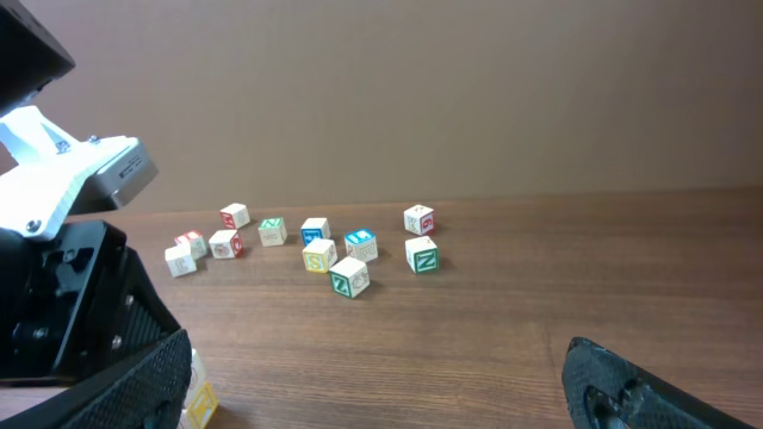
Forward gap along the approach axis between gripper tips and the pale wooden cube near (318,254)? approximately 13.0 inches
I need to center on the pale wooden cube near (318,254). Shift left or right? left
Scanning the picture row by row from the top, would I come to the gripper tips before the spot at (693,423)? yes
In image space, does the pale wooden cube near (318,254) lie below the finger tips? no
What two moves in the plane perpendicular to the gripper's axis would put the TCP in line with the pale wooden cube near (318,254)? left by 2.9 inches, down by 6.5 inches
